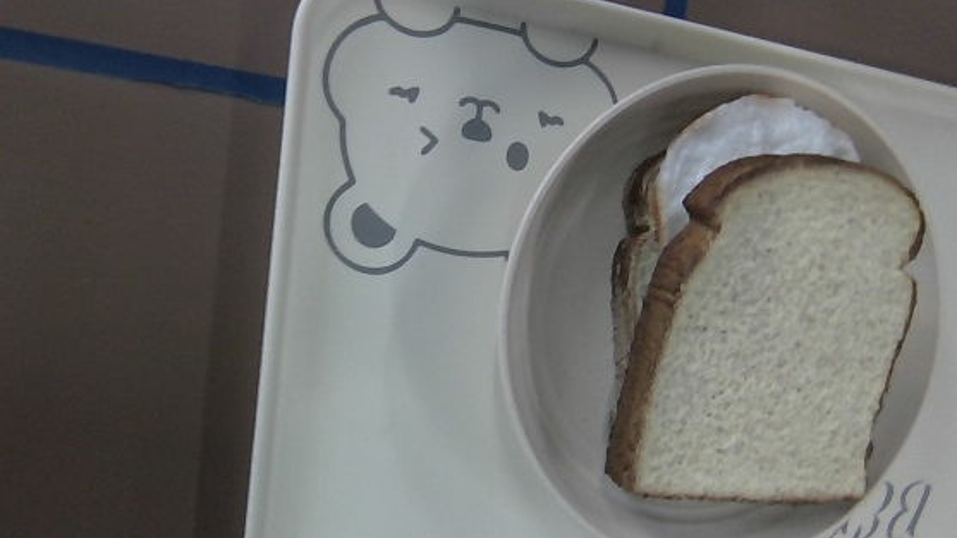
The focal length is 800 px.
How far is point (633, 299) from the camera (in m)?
0.300
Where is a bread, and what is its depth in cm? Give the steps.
Position in the image: (779, 305)
Opposite edges: (725, 499), (817, 157)
Size in pixels = sqrt((817 - 725)^2 + (499 - 157)^2) = 354 px
True size: about 13.1 cm
Distance = focal length * true size / size in pixels = 800 * 13.1 / 354 = 29.6 cm
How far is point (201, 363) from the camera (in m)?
0.281
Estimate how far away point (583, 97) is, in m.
0.306
